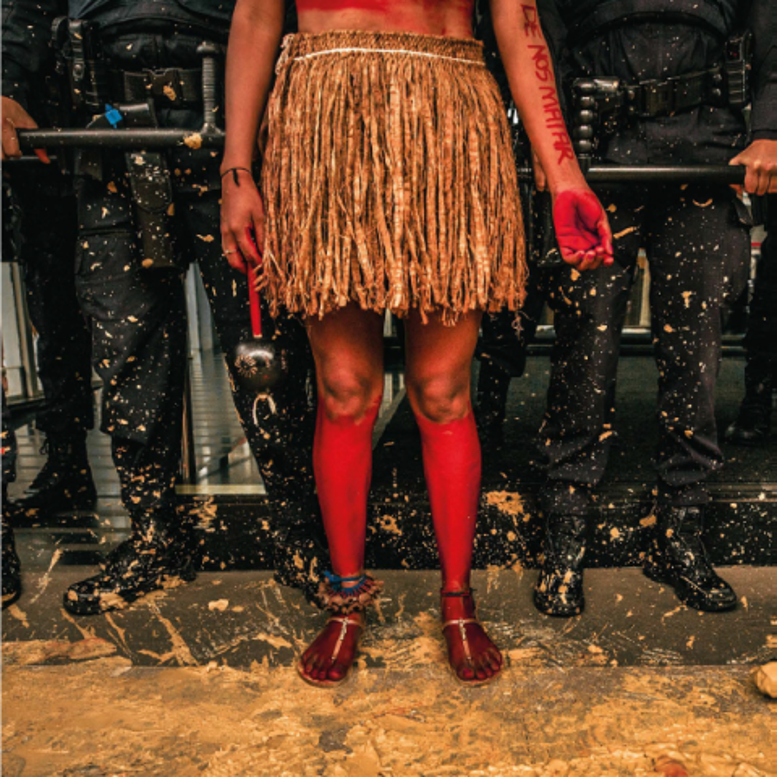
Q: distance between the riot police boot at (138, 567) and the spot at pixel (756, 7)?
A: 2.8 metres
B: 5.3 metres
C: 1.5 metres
C
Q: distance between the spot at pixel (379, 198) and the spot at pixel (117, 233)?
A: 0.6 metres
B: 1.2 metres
A
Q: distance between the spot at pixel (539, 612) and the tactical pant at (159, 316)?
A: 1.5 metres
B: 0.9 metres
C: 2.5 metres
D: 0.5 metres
B
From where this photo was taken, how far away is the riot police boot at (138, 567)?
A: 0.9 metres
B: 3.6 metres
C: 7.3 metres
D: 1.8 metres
D
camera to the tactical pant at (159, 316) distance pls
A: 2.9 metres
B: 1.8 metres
B
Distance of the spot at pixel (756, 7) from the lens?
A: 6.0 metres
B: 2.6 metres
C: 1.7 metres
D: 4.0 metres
C
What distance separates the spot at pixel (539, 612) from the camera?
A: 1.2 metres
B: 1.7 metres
B
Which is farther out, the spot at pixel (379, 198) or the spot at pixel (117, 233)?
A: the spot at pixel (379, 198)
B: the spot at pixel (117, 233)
B
